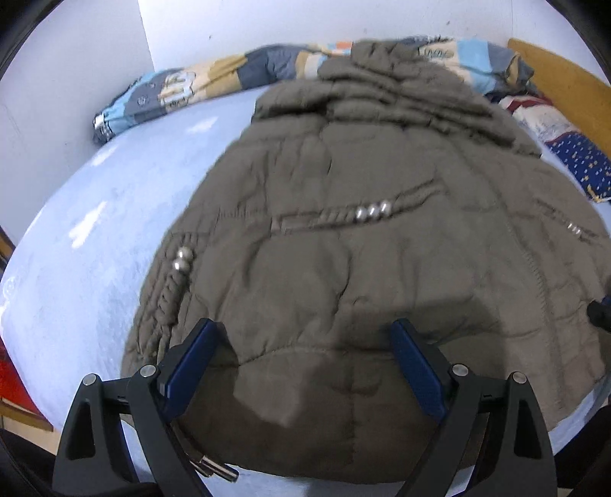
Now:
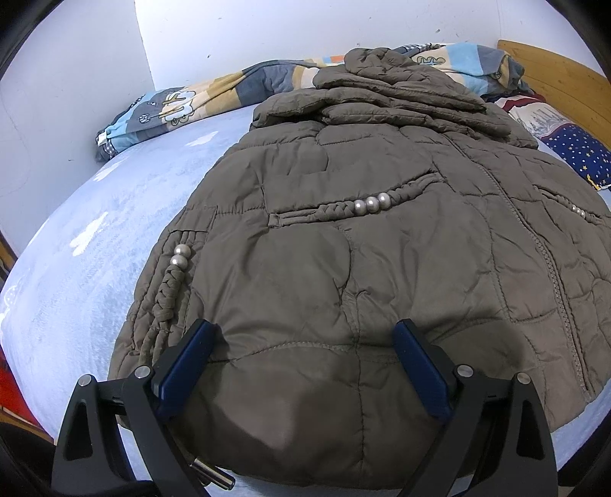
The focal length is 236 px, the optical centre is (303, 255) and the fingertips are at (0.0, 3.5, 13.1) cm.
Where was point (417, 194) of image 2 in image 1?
[418, 204]
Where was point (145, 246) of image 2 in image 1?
[147, 243]
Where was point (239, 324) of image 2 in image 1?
[240, 328]
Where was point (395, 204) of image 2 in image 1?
[396, 213]
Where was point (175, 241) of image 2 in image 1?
[177, 244]
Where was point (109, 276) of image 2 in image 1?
[111, 273]
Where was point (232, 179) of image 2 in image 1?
[234, 180]
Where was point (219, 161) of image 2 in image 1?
[220, 158]
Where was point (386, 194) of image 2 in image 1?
[388, 202]
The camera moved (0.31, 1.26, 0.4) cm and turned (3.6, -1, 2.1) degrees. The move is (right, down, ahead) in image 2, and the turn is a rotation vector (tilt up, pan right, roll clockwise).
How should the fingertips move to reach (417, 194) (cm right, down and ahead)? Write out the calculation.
In image 1: (418, 204)
Lens distortion: noticeable, but triangulation still works here
Corrected for the turn = (418, 204) rotated by (-3.6, 1, -2.1) degrees = (420, 215)
Parallax in y = 215 − 194 = 21 px
Pixels from centre = 215 − 255 = -40 px
Depth = (focal length × move down − pixels from centre × move ahead) ÷ parallax = (236 × 1.26 − (-40) × 0.4) ÷ 21 = (297.36 − (-16)) ÷ 21 = 313.36 ÷ 21 = 14.9 cm
Right of the camera ≈ 8.1 cm
Down from the camera ≈ -4.4 cm
Offset = (right, down, depth) − fingertips = (8.1, -4.4, 14.9) − (0.0, 3.5, 13.1) = (8.1, -7.9, 1.8) cm
Between the fingers? no
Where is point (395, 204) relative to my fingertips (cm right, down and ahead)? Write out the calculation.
In image 1: (396, 213)
Lens distortion: small
Corrected for the turn = (396, 213) rotated by (-3.6, 1, -2.1) degrees = (399, 224)
Parallax in y = 224 − 204 = 20 px
Pixels from centre = 224 − 255 = -31 px
Depth = (focal length × move down − pixels from centre × move ahead) ÷ parallax = (236 × 1.26 − (-31) × 0.4) ÷ 20 = (297.36 − (-12.4)) ÷ 20 = 309.76 ÷ 20 = 15.5 cm
Right of the camera ≈ 6.4 cm
Down from the camera ≈ -3.6 cm
Offset = (right, down, depth) − fingertips = (6.4, -3.6, 15.5) − (0.0, 3.5, 13.1) = (6.4, -7.1, 2.4) cm
Between the fingers? no
